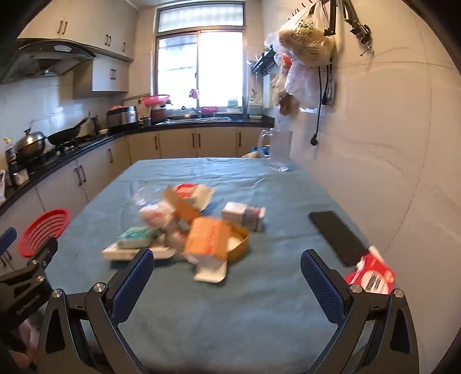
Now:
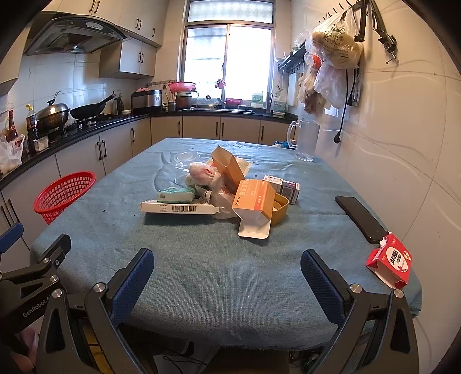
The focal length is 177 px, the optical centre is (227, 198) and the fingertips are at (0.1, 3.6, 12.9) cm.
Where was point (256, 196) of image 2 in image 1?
[209, 237]
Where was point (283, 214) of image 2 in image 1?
[243, 249]
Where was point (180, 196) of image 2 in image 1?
[137, 242]
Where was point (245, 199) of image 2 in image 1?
[197, 241]
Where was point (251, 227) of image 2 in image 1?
[207, 268]
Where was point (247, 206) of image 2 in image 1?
[200, 249]
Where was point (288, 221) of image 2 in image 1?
[251, 255]
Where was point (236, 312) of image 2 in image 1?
[188, 358]
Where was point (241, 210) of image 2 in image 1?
[193, 254]
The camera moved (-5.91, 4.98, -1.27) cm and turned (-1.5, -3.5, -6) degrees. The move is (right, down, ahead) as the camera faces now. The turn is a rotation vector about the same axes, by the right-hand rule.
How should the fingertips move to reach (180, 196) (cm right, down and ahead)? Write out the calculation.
In image 1: (137, 242)
Lens distortion: too large to triangulate
Estimated depth ~ 25.6 cm
Right of the camera ~ -6.9 cm
Down from the camera ~ -0.4 cm
From the fingertips = (right, down, depth) - fingertips = (-6.9, -0.4, 25.6) - (0.1, 3.6, 12.9) = (-7.0, -4.0, 12.7) cm
Between the fingers? no
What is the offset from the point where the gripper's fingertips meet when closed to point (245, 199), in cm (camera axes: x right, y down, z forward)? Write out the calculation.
In image 1: (197, 241)
Lens distortion: small
Without the rotation = (197, 241) rotated by (1.5, 3.5, 6) degrees = (204, 233)
Parallax in x = 204 - 245 = -41 px
Pixels from centre = 204 - 227 = -23 px
Depth = (focal length * move right - pixels from centre * move ahead) / parallax = (177 * (-5.91) - (-23) * (-1.27)) / (-41) = (-1046.07 - 29.21) / (-41) = -1075.28 / (-41) = 26.2 cm
Right of the camera = (x - centre x) * depth / focal length = (245 - 227) * 26.2 / 177 = 2.7 cm
Down from the camera = (y - centre y) * depth / focal length = (199 - 198) * 26.2 / 177 = 0.1 cm
From the fingertips = (right, down, depth) - fingertips = (2.7, 0.1, 26.2) - (0.1, 3.6, 12.9) = (2.6, -3.5, 13.3) cm
Between the fingers? no
